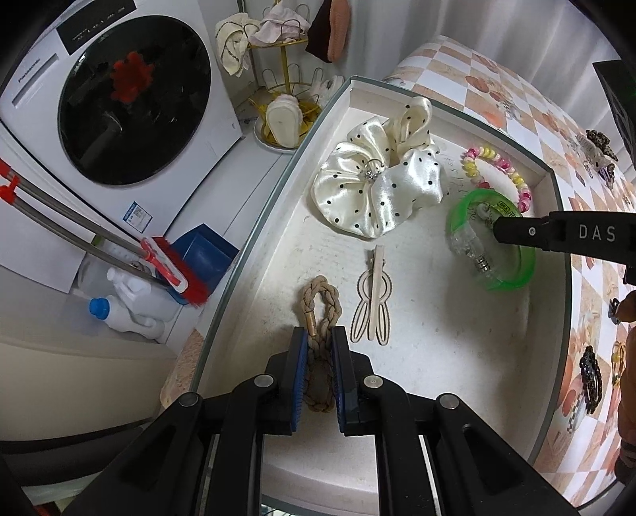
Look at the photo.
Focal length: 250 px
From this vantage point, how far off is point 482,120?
approx. 0.20 meters
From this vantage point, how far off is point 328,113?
approx. 0.15 meters
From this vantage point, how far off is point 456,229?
approx. 0.14 meters
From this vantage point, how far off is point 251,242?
approx. 0.12 meters
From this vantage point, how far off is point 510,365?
approx. 0.12 meters
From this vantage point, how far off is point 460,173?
approx. 0.16 meters
